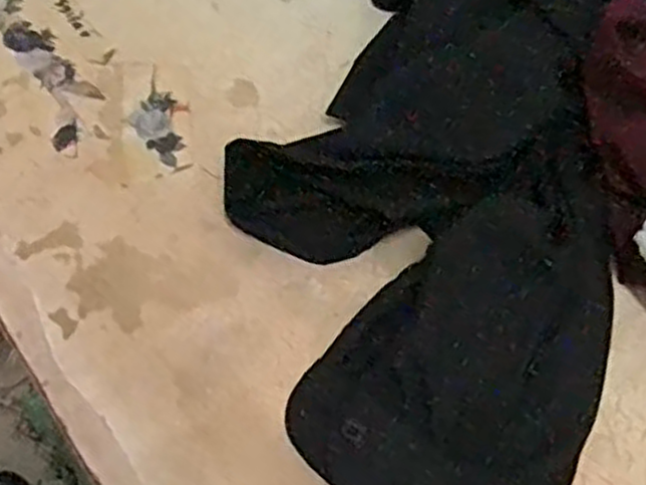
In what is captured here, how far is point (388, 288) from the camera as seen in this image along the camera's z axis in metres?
0.431

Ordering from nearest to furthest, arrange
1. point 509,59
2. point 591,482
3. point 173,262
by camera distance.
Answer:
point 591,482 < point 173,262 < point 509,59

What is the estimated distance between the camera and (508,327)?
417 millimetres

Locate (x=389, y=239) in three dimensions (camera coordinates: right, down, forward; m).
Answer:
(0.038, -0.002, 0.462)

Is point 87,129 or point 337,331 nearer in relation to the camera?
point 337,331

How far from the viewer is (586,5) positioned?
19.35 inches

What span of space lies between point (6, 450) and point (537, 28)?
0.921 metres

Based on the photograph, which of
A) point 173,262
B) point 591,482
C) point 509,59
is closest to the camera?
point 591,482

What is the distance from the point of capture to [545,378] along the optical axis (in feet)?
1.338

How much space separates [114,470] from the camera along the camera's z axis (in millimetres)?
367

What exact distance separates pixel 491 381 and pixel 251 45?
0.287 meters

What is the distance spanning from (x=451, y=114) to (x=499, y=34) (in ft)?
0.218

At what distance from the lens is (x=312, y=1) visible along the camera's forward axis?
1.907 feet

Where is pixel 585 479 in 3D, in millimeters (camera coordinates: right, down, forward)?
(126, 115, 398)

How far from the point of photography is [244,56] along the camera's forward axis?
53.8 centimetres

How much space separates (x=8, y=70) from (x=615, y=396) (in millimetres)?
418

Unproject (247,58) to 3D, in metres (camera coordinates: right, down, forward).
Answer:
(-0.054, -0.129, 0.537)

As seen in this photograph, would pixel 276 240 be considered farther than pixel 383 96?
No

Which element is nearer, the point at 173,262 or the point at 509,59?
the point at 173,262

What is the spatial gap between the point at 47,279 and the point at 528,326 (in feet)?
0.852

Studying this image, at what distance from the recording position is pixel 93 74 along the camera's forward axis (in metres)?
0.504

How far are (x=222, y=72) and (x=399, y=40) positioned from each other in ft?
0.402

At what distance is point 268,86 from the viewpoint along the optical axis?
0.526 metres
